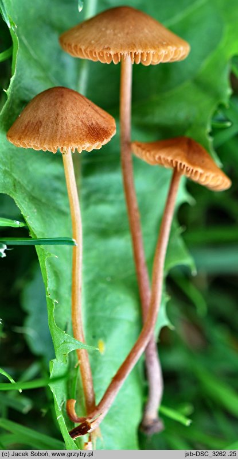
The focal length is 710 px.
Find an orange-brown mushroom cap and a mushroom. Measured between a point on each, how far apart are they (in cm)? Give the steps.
Orange-brown mushroom cap: at (124, 38), depth ~ 9.8 cm
Mushroom: at (128, 49), depth ~ 9.7 cm
Difference across the image ~ 0.2 cm
Depth difference = 9.8 - 9.7 = 0.1 cm
Distance = sqrt(difference across the image**2 + depth difference**2) = sqrt(0.2**2 + 0.1**2) = 0.2 cm
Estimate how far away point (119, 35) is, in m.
0.098
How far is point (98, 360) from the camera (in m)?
0.109
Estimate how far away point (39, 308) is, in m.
0.124
